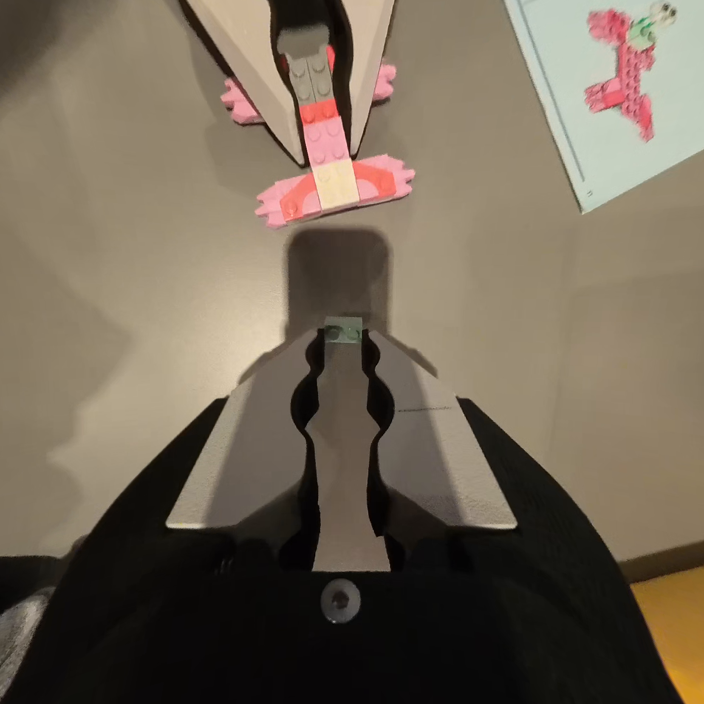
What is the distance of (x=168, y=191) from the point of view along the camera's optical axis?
0.149 m

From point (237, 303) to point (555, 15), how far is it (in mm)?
195

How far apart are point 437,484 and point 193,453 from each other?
55mm

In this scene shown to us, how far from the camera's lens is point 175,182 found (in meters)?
0.148

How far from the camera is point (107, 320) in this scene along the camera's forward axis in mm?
150

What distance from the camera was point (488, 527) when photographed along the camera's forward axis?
0.063m

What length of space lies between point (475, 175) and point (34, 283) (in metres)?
0.203

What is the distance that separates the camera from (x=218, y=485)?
70 millimetres

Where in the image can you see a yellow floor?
(696,644)

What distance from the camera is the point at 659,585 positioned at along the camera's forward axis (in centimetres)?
19.7

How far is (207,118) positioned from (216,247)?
0.053 m

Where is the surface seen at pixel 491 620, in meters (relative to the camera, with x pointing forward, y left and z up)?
(0.047, -0.019, -0.038)

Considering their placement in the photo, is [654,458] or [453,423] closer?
[453,423]

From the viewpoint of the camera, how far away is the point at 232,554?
0.061 metres

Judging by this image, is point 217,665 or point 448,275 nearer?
point 217,665

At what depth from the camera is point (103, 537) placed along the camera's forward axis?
60 millimetres

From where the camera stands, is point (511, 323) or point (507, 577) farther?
point (511, 323)

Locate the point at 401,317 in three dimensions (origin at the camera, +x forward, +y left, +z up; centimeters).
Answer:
(16.9, -2.4, 1.7)

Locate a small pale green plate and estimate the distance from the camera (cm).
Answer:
[343, 329], 14.7 cm
